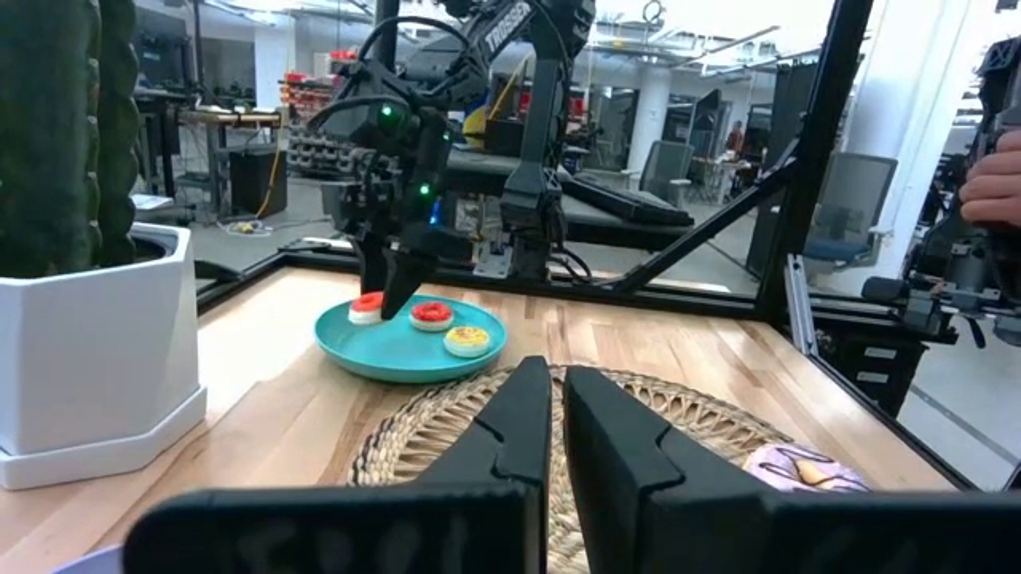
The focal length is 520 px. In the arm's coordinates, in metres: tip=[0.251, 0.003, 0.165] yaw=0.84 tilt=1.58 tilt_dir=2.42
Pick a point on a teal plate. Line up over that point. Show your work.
Teal plate: at (388, 351)
Where the gripper would land: below the image
Error right in the image ~ -0.103 m
Error up in the image ~ 0.296 m
Image right, in the arm's axes = (cos(yaw), sin(yaw)) = (cos(0.84), sin(0.84)) = (0.667, 0.745)
Image up, in the arm's axes = (-sin(yaw), cos(yaw)) = (-0.745, 0.667)
Move = error right * image right + error up * image up = -0.103 * (0.667, 0.745) + 0.296 * (-0.745, 0.667) = (-0.289, 0.121) m
Target = tip + move = (0.251, 0.003) + (-0.289, 0.121) = (-0.038, 0.124) m
Length of the move = sqrt((-0.289)**2 + 0.121**2) = 0.313 m
Lined up to begin with (within 0.02 m)? 0.313 >= 0.02, so no
